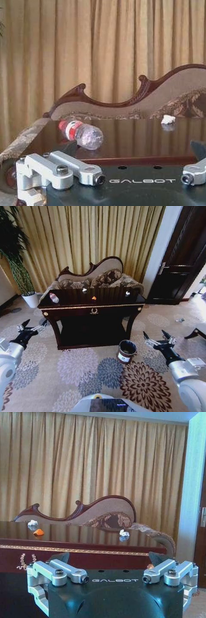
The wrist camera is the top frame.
1. Depth estimate for the bottle @ (81, 133), please. [m] Reply in plain English.
Somewhere near 0.67 meters.
2. Looking at this photo, is the point at (125, 7) or the wad @ (168, 119) farther from where the picture was taken? Reply in plain English.
The point at (125, 7), I'd say.
3. Need the farther of the point at (167, 89) and the point at (19, 116) from the camera. Reply in plain English.
It would be the point at (19, 116).
4. Report the depth value at the point at (197, 61). [m] Reply in plain English.
It's roughly 2.78 meters from the lens.
5. How far is the point at (167, 0) from where the picture was taken, in m? Reply in plain English.
2.66 meters.
6. Let me know the depth of the point at (55, 35). [m] Reply in plain English.
About 2.64 meters from the camera.
